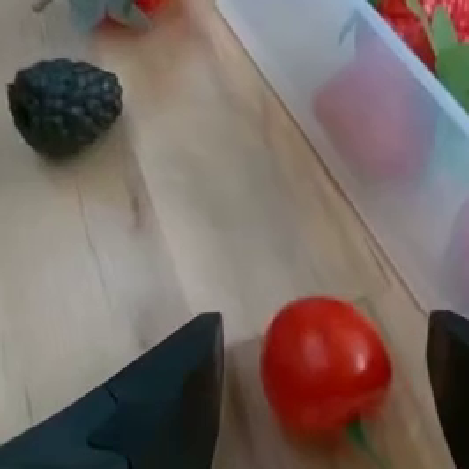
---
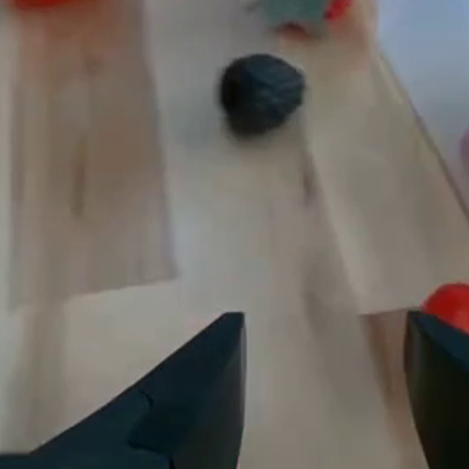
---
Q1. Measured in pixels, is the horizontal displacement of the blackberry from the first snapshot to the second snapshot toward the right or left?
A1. right

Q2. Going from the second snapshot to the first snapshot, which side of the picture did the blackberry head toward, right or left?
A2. left

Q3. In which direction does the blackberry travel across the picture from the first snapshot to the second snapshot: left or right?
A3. right

